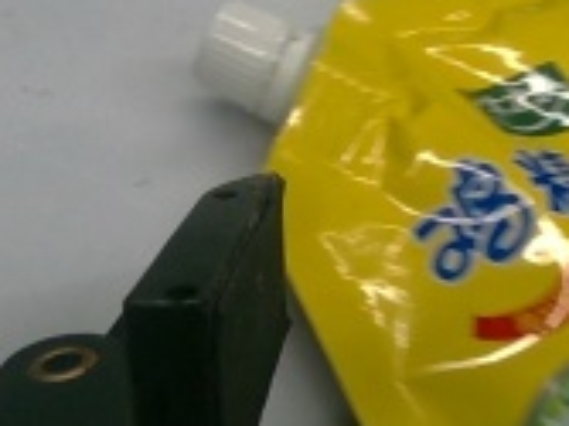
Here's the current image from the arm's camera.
pixel (66, 311) depth from viewpoint	141 mm
Distance (pixel (383, 103), pixel (110, 305))	68 mm
pixel (1, 335) vs pixel (155, 1) nearer camera	pixel (1, 335)
deeper of pixel (209, 294) and pixel (475, 131)	pixel (475, 131)
